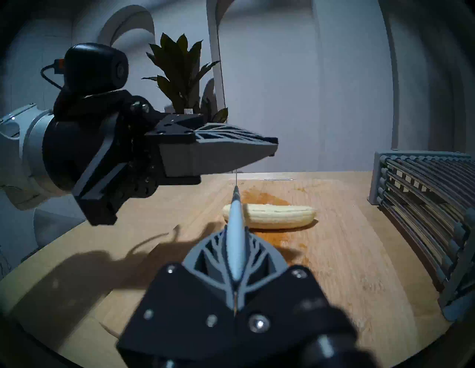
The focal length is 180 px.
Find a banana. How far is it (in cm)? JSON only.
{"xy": [259, 216], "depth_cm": 21.5}
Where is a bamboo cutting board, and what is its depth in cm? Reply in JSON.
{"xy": [340, 247], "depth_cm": 17.9}
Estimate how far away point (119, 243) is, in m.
0.254
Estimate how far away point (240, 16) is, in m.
1.283
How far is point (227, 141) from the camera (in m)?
0.121
